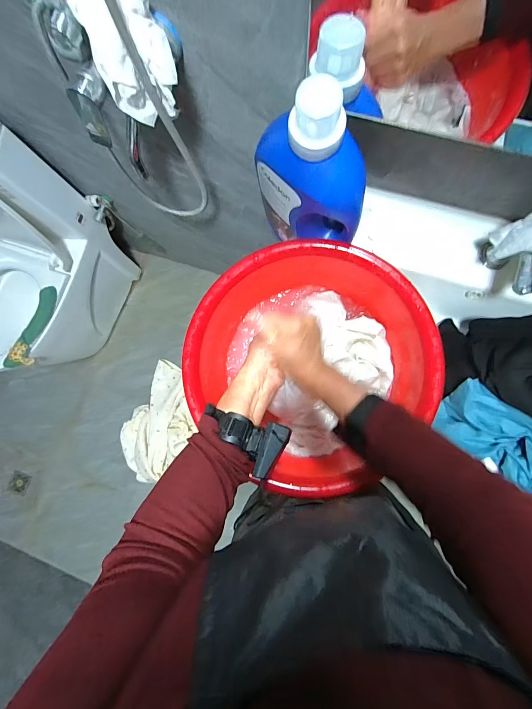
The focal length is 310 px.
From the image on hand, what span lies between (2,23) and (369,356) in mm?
852

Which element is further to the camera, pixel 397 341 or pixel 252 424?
pixel 397 341

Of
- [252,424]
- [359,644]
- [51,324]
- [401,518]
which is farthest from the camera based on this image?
[51,324]

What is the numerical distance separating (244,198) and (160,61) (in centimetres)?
38.3

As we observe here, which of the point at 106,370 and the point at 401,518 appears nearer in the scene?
the point at 401,518

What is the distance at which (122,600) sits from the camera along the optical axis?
0.248 meters

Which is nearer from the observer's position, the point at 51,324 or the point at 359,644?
the point at 359,644

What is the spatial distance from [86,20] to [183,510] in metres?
0.603

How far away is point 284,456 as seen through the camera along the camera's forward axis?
0.523 m

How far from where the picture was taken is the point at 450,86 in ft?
1.982

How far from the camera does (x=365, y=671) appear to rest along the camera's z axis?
0.169 meters

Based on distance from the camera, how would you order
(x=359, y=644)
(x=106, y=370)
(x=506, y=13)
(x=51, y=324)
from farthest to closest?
(x=106, y=370)
(x=51, y=324)
(x=506, y=13)
(x=359, y=644)

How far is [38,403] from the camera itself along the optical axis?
58.40 inches

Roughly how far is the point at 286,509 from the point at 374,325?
1.074ft

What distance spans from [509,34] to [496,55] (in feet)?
0.089

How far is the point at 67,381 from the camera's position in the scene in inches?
58.21

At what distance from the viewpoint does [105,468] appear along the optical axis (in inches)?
57.19

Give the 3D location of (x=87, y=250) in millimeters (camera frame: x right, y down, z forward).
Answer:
(-640, -374, 1124)

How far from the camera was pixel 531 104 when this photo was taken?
0.663 m

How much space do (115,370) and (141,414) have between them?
0.956ft

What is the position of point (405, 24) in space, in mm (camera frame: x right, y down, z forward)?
(196, -465, 443)

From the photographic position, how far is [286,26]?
395 millimetres

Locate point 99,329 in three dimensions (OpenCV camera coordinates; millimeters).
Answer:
(-728, -111, 1376)
